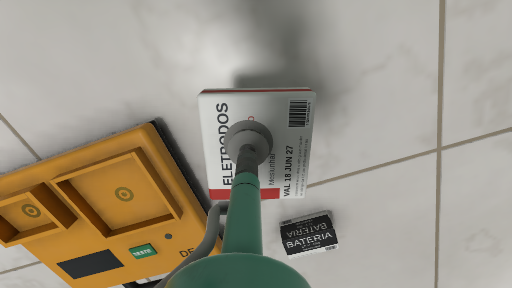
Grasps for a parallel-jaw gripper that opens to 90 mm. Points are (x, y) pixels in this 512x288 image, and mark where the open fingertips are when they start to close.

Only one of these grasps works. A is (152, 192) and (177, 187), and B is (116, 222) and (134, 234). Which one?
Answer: A

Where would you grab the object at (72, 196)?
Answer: [[84, 151], [104, 176]]

